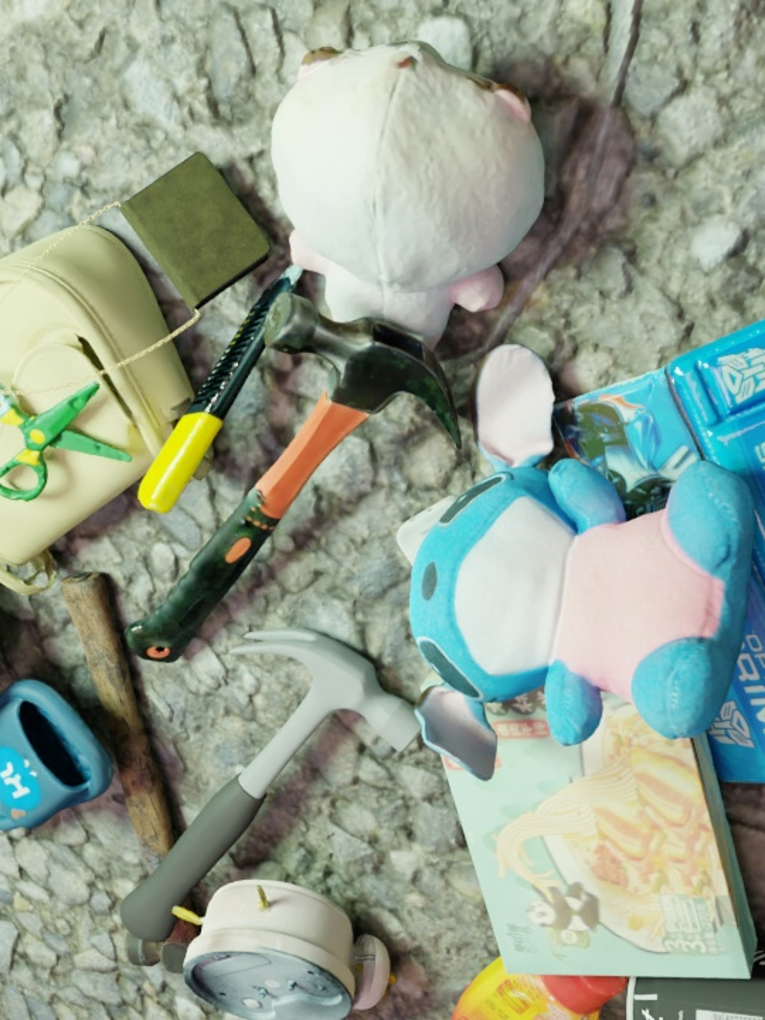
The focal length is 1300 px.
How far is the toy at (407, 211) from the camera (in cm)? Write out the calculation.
Opposite edges: (426, 45), (426, 343)
Real span across the view ≈ 15.3 cm
Apparent span = 343 - 45 = 298 px
Depth = focal length · real span / apparent span = 1300 · 15.3 / 298 = 66.7 cm
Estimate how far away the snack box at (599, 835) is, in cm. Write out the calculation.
Opposite edges: (443, 759), (748, 976)
Real span across the view ≈ 21.2 cm
Apparent span = √((748 - 443)² + (976 - 759)²) = 374 px
Depth = focal length · real span / apparent span = 1300 · 21.2 / 374 = 73.7 cm
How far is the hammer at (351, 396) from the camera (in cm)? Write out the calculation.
Opposite edges: (305, 298), (144, 660)
Real span across the view ≈ 24.0 cm
Apparent span = √((305 - 144)² + (660 - 298)²) = 396 px
Depth = focal length · real span / apparent span = 1300 · 24.0 / 396 = 78.8 cm
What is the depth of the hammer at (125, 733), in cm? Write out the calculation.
Opposite edges: (82, 573), (166, 852)
Real span across the view ≈ 21.6 cm
Apparent span = √((166 - 82)² + (852 - 573)²) = 291 px
Depth = focal length · real span / apparent span = 1300 · 21.6 / 291 = 96.5 cm
